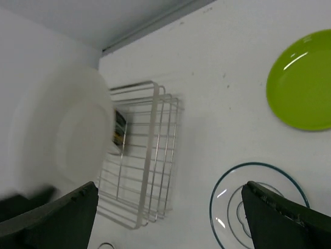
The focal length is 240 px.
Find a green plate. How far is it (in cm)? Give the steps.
Location: (318, 80)
Edge pixels: (315, 32), (315, 130)
Size in pixels = 130 - 32 = 98 px
True size ≈ 15.2 cm
Depth = focal length × true size / size in pixels = 240 × 15.2 / 98 = 37.2 cm
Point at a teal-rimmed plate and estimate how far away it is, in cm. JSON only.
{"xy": [231, 219], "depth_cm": 44.3}
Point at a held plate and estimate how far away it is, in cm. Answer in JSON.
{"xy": [67, 143], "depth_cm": 27.2}
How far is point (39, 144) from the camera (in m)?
0.244
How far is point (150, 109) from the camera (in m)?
0.643
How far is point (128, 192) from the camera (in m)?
0.669
